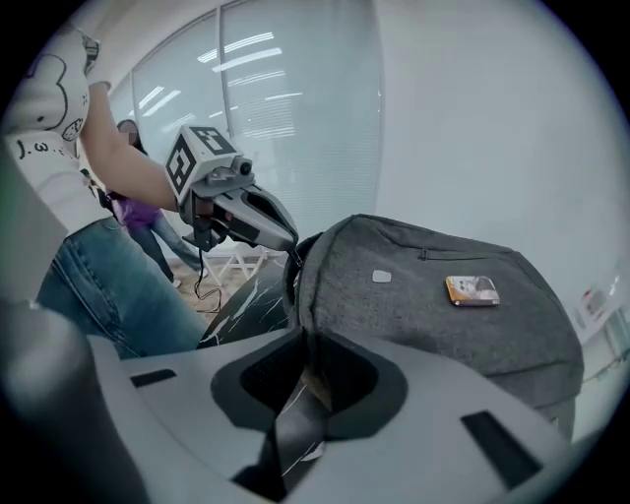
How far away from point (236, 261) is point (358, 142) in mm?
1480

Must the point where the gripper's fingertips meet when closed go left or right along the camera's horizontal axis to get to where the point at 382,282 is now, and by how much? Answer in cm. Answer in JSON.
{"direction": "right", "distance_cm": 8.7}

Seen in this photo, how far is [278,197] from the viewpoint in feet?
3.670

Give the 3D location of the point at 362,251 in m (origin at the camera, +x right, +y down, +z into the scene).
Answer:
(0.070, -0.004, 0.207)

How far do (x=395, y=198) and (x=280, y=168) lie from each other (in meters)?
0.869

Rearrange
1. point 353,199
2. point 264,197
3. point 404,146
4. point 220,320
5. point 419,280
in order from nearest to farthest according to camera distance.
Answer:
1. point 419,280
2. point 264,197
3. point 220,320
4. point 404,146
5. point 353,199

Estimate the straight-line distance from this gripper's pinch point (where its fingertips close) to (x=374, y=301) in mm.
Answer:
81

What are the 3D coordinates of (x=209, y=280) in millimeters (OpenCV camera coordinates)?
(-1053, 256, 1298)

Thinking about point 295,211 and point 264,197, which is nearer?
point 264,197

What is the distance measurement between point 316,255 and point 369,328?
91mm

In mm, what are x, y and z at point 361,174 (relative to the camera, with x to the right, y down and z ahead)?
(345, -582, 980)

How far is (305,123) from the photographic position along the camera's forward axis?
78.7cm

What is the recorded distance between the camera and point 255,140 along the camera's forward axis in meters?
0.854

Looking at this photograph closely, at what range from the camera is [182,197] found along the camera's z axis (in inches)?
5.00

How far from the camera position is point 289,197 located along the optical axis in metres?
1.117

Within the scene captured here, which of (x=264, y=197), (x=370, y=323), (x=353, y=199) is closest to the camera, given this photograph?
(x=370, y=323)

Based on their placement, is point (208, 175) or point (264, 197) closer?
point (208, 175)

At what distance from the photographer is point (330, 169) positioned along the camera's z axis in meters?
0.973

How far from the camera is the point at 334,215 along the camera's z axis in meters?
1.191

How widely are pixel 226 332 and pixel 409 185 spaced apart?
1207mm

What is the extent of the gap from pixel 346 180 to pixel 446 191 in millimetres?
718

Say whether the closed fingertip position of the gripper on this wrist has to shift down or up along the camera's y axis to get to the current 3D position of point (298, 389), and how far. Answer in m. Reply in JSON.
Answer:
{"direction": "down", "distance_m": 0.110}

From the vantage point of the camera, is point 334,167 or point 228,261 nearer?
point 334,167

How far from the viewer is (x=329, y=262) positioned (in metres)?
0.173

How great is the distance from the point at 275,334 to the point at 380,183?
3.764 feet

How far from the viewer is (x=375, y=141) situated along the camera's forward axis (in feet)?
2.713

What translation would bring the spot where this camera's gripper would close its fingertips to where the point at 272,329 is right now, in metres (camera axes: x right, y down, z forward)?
(-0.057, 0.060, 0.100)
